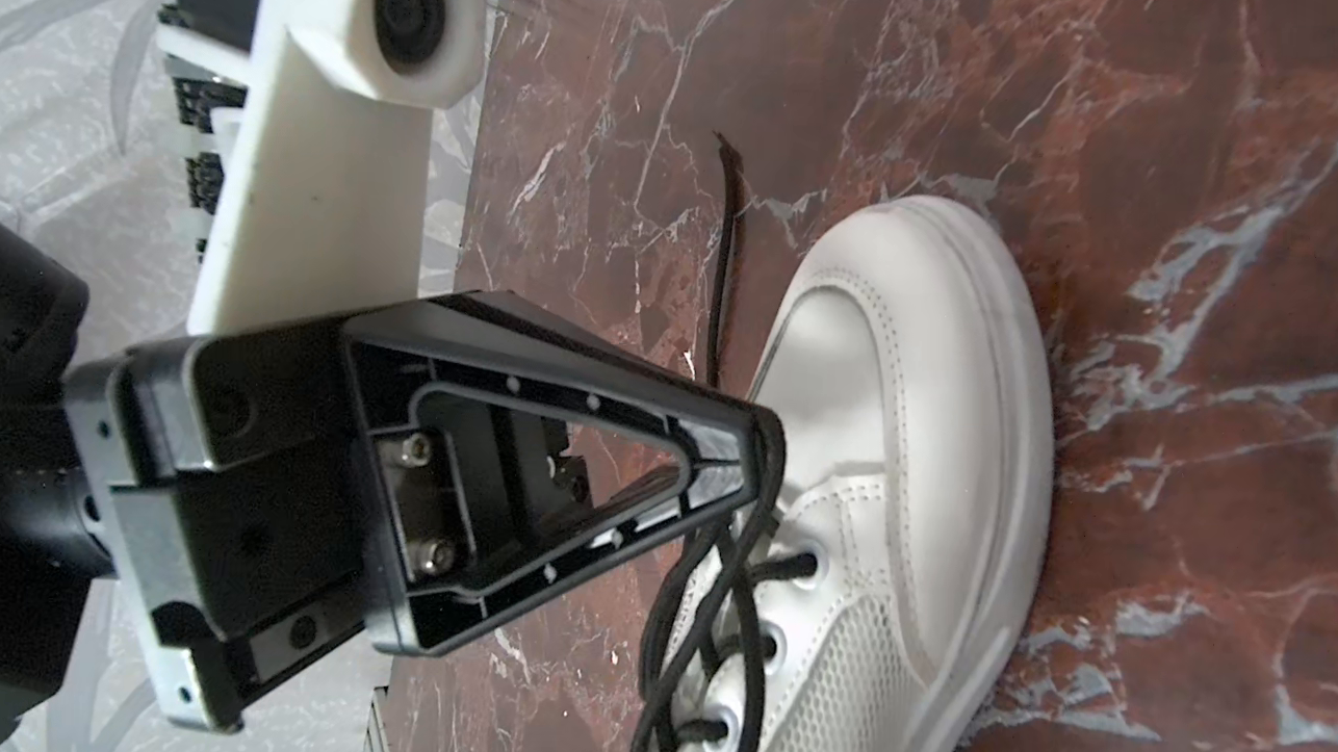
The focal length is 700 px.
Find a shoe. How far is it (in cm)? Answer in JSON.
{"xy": [901, 379], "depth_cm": 14.9}
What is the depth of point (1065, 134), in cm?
17.3
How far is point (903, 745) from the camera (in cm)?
15.2
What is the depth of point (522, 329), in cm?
14.7
